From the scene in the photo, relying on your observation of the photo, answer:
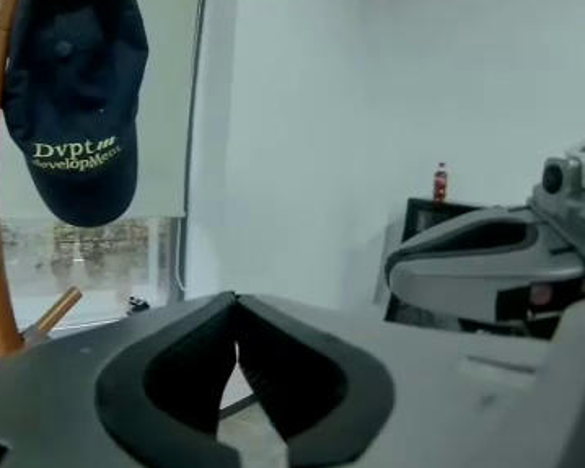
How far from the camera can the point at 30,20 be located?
0.247ft

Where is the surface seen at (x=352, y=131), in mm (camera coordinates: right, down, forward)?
(322, -501, 1191)

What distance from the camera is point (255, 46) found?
64.0cm

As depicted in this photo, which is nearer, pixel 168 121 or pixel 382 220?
pixel 168 121

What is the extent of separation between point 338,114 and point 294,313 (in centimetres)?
114.1

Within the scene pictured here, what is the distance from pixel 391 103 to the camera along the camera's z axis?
4.288ft

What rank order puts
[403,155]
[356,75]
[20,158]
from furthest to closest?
[403,155], [356,75], [20,158]

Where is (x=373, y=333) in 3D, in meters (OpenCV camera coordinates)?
(0.026, 0.032, 0.081)

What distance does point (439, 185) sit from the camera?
41.50 inches

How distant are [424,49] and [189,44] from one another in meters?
1.282

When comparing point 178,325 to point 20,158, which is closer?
point 178,325

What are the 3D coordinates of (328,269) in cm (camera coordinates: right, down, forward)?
(17.9, 18.0, 129.0)

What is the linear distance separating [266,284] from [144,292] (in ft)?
1.859

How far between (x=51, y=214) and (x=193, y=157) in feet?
1.676

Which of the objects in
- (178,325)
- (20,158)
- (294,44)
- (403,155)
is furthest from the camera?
(403,155)

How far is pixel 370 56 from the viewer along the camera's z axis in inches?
49.12

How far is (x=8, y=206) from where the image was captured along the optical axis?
39.7cm

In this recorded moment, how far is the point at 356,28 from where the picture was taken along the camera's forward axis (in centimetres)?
109.1

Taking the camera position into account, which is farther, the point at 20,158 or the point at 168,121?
the point at 168,121

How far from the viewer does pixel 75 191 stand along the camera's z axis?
0.180 meters

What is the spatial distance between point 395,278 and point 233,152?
0.639 meters

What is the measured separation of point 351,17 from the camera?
3.423ft

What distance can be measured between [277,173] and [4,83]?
79.2 cm
